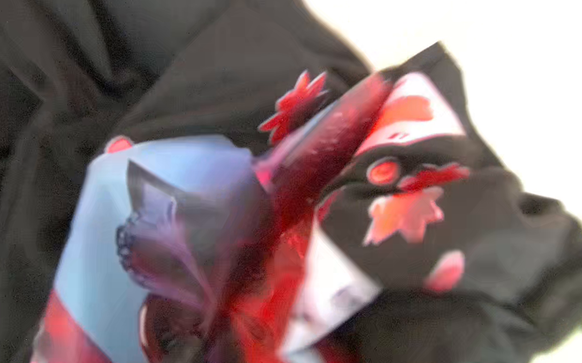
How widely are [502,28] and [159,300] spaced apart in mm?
261

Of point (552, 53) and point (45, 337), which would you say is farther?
point (552, 53)

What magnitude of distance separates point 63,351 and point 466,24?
253 millimetres

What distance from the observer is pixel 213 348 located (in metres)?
0.089

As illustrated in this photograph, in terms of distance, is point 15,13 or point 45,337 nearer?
point 45,337

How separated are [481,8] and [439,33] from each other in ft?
0.154

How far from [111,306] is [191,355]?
2.3 centimetres

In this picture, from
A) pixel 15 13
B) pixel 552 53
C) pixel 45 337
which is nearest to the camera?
pixel 45 337

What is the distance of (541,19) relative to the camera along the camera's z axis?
23.0cm

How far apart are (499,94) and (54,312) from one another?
24.8 centimetres

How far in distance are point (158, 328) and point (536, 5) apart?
1.023 feet

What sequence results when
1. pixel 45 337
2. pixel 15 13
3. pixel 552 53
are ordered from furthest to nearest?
pixel 552 53 > pixel 15 13 > pixel 45 337

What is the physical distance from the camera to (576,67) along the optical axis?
0.236 meters

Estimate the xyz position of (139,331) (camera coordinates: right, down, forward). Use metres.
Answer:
(-0.039, 0.036, 0.081)

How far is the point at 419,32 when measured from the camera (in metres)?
0.190

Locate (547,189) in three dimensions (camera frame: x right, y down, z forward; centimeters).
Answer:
(17.2, 0.5, 20.5)

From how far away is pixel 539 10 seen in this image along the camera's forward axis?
231 mm

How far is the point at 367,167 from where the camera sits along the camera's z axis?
0.081 m

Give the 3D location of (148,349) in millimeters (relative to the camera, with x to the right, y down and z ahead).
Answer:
(-37, 41, 82)

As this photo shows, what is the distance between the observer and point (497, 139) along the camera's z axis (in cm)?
19.7

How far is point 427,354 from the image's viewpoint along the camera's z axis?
0.061 metres

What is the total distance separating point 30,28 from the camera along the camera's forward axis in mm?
100
